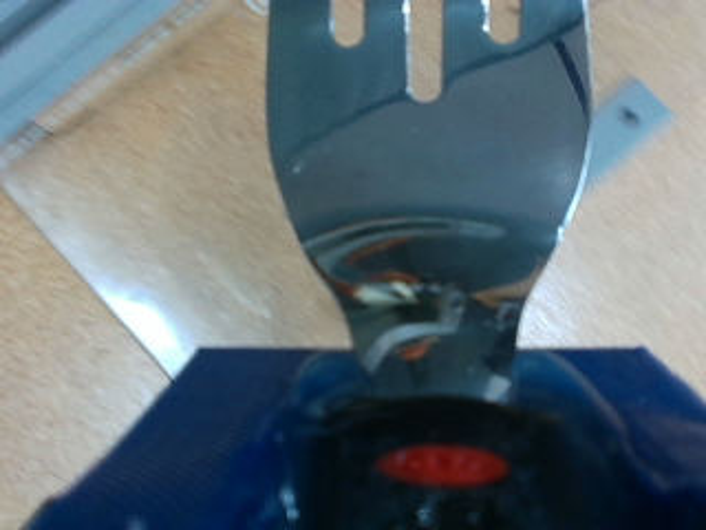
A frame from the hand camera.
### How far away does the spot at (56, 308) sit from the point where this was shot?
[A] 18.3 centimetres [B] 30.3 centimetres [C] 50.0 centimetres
[B]

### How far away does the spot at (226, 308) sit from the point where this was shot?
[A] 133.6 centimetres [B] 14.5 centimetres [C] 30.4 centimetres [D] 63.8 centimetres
[C]

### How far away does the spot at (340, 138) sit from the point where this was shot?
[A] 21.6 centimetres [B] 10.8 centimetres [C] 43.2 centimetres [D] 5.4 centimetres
[B]

